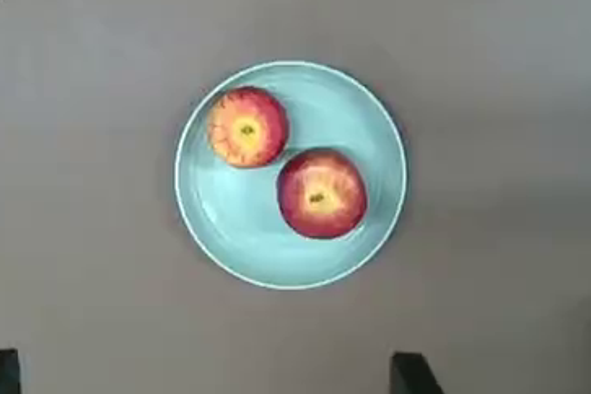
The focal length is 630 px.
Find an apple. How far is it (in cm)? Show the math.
Position in the image: (246, 127)
Edge pixels: (207, 127), (285, 127)
Apparent span = 285 - 207 = 78 px
Physical span ~ 6.3 cm
Depth = focal length * physical span / apparent span = 630 * 6.3 / 78 = 50.9 cm
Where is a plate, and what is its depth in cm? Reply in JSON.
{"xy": [345, 113], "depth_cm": 55.2}
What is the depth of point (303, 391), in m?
0.592
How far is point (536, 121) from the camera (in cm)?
55.2
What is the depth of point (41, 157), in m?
0.588
